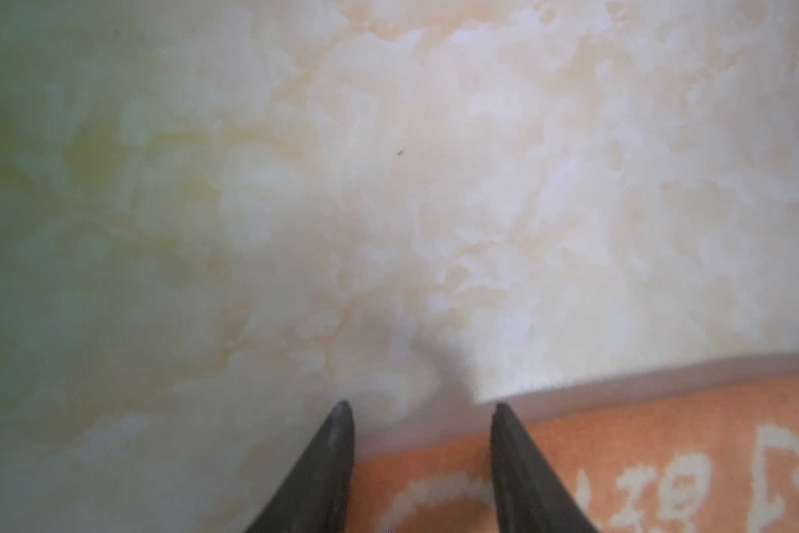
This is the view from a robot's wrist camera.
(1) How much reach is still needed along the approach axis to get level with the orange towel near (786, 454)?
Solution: about 0.7 cm
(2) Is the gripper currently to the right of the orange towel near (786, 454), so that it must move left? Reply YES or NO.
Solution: NO
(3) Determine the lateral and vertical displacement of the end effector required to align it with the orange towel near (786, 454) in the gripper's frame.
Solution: right: 12.3 cm; down: 2.6 cm
